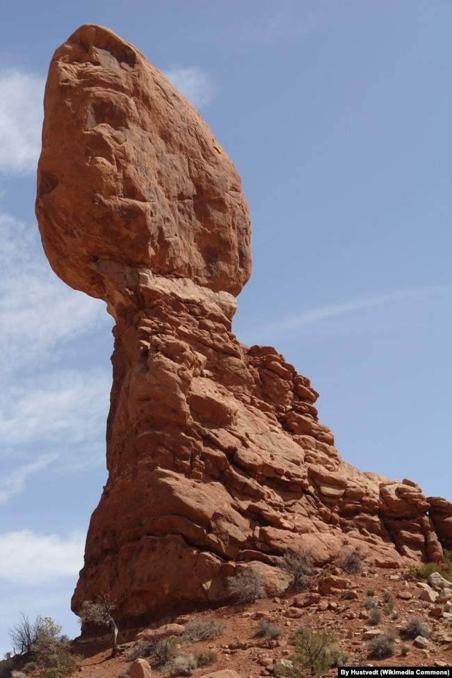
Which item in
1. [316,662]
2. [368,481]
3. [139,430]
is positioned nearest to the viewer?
[316,662]

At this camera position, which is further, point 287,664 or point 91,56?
point 91,56

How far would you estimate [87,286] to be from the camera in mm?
25641

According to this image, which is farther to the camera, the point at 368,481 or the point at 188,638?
the point at 368,481

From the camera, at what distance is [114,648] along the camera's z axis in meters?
19.3

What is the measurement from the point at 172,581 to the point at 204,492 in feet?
7.64

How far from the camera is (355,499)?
2530 cm

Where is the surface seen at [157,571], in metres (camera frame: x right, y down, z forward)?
(-1.59, 5.39, 20.58)

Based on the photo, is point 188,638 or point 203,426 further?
point 203,426

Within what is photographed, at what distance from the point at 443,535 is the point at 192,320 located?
9.59 m

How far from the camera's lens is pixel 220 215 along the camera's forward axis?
28.0 meters

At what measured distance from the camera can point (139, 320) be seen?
79.9 ft

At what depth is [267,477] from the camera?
23.5 m

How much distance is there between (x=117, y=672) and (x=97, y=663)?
1.25 metres

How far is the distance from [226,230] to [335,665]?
50.1 ft

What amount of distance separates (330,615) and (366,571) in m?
3.18

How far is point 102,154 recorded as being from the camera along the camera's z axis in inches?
963

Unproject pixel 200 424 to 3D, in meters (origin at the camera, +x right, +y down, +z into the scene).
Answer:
(-0.66, 2.21, 22.91)

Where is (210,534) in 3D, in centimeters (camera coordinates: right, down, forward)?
(-37, 466, 2114)

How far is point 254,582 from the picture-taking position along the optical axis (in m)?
20.3

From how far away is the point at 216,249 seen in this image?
27.5 m

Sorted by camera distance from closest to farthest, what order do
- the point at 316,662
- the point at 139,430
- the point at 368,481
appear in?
1. the point at 316,662
2. the point at 139,430
3. the point at 368,481

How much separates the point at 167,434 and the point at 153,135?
9544 millimetres
